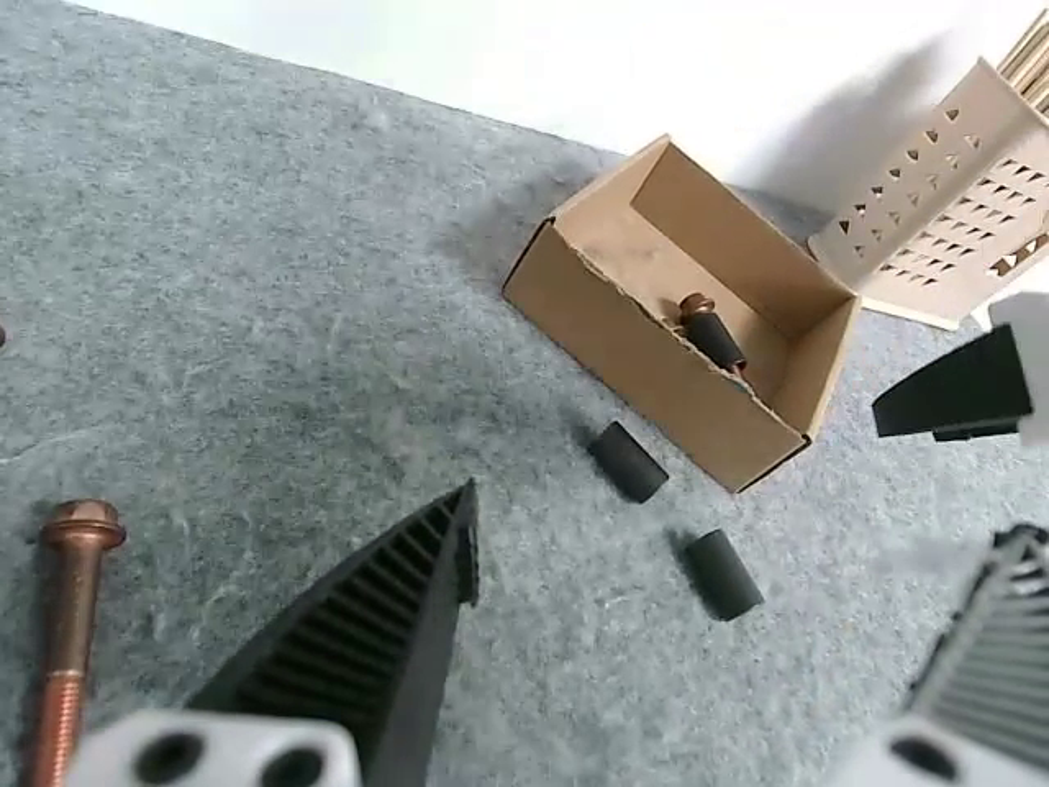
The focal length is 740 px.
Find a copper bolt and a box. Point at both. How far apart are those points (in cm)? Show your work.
Copper bolt: pixel (82, 528), depth ≈ 19.8 cm
Box: pixel (653, 233), depth ≈ 45.5 cm
Difference across the image ≈ 23.8 cm
Depth difference = 45.5 - 19.8 = 25.7 cm
Total distance = sqrt(difference across the image^2 + depth difference^2) = sqrt(23.8^2 + 25.7^2) = 35.0 cm
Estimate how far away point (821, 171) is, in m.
0.571
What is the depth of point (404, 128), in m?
0.399
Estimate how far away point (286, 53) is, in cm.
38.4
